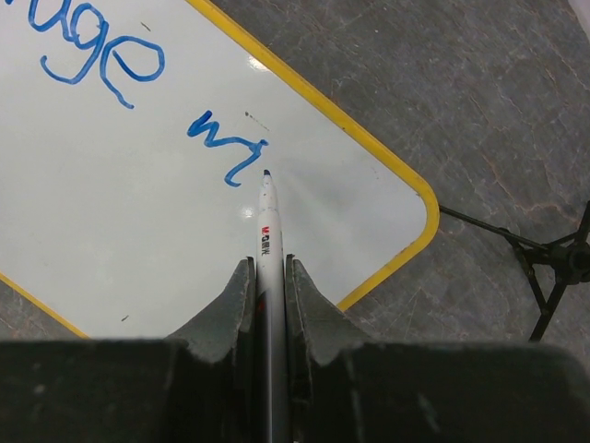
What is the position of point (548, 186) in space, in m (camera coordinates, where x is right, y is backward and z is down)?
(0.273, -0.438, -0.037)

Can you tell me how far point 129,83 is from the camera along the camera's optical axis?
0.201m

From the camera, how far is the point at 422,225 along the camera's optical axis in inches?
7.87

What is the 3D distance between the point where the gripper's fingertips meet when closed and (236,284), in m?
0.036

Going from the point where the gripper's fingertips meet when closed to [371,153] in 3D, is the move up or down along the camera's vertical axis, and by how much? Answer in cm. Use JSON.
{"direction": "up", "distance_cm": 4.9}

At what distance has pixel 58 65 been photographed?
206 millimetres

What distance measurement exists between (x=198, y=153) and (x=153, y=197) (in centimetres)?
4.5

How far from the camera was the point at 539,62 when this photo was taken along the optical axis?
440mm

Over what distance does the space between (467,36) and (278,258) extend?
0.400 metres

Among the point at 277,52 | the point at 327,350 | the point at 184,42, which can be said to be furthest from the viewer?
the point at 277,52

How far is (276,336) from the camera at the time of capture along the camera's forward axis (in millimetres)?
104

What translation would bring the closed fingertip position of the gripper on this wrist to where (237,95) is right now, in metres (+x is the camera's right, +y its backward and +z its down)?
(-0.020, -0.042, -0.078)

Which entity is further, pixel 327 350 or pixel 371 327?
pixel 371 327

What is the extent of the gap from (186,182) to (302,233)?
2.81 inches

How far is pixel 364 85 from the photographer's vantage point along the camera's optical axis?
1.322 ft

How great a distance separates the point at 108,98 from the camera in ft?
0.685

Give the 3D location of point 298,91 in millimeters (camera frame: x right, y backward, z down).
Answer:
(1, -185, -60)

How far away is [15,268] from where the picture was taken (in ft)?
0.984

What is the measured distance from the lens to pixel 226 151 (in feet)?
0.680

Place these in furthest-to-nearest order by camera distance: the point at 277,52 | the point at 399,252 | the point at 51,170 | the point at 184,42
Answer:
the point at 277,52 → the point at 51,170 → the point at 399,252 → the point at 184,42

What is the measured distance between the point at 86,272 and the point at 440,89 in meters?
0.374

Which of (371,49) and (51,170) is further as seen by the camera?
(371,49)

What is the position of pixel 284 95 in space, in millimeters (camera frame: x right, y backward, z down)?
(-5, -187, -59)

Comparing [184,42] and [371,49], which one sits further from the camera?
[371,49]

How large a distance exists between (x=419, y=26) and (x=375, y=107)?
0.100 meters

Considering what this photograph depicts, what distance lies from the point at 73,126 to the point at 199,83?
87 millimetres

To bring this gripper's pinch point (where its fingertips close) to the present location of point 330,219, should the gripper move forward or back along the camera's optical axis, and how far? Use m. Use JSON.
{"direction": "forward", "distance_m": 0.061}
